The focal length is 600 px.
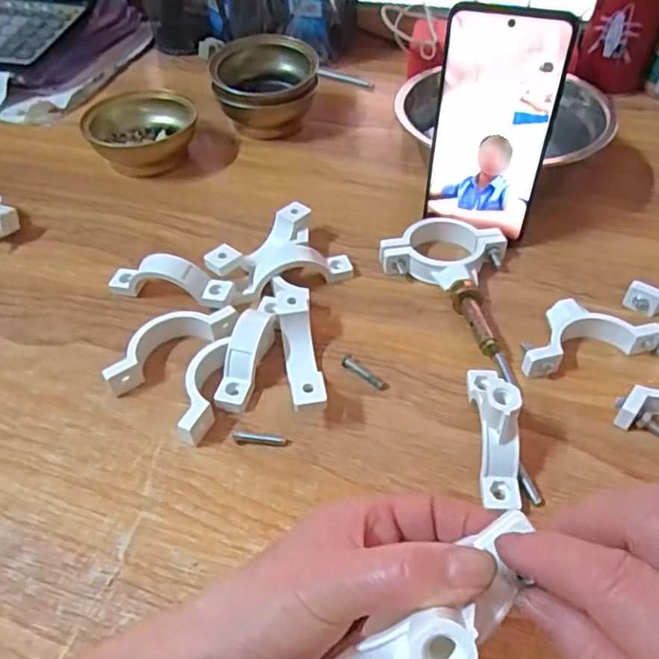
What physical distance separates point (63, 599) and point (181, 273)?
0.203 m

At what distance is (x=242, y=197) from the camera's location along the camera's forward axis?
50.7cm

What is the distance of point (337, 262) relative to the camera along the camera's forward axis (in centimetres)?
43.4

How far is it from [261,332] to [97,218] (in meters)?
0.216

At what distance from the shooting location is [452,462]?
1.075 feet

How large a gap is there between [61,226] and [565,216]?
0.404m

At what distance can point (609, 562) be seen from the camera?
0.505ft

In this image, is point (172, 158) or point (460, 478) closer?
point (460, 478)

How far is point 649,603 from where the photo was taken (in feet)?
0.468

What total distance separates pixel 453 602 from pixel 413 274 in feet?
0.898

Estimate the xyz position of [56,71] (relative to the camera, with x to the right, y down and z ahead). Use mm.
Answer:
(-296, -279, 648)

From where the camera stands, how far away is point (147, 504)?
0.315 m

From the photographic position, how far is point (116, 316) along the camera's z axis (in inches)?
16.07

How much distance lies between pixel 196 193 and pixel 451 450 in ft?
1.037

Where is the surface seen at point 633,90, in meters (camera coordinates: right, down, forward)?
(0.314, -0.247, 0.617)

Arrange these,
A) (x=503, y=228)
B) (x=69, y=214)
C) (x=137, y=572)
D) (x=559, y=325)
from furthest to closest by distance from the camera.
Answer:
(x=69, y=214)
(x=503, y=228)
(x=559, y=325)
(x=137, y=572)

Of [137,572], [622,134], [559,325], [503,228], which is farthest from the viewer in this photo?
[622,134]

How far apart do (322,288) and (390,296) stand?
0.159 feet

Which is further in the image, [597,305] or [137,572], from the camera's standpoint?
[597,305]

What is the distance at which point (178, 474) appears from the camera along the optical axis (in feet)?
1.070

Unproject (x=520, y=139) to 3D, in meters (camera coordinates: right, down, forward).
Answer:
(0.127, -0.127, 0.399)

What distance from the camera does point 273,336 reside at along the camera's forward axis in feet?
1.265

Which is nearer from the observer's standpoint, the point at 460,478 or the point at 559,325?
the point at 460,478
